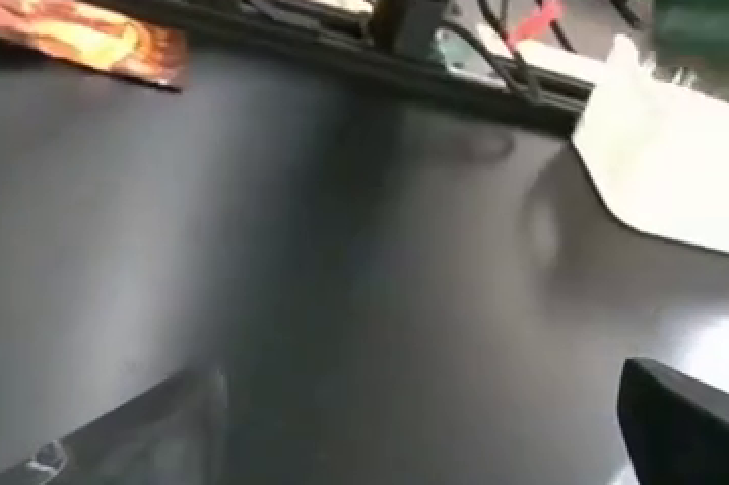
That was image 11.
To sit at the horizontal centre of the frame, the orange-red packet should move right.
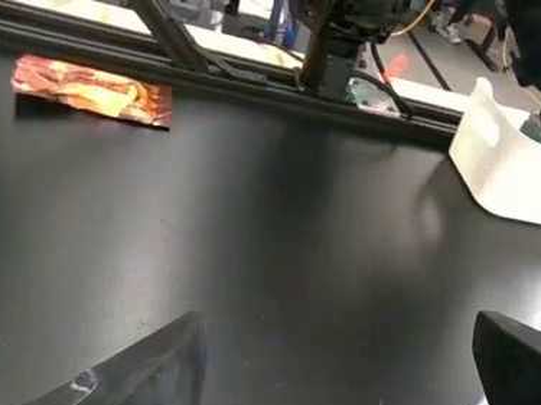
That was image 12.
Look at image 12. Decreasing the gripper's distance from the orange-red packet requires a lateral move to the left.
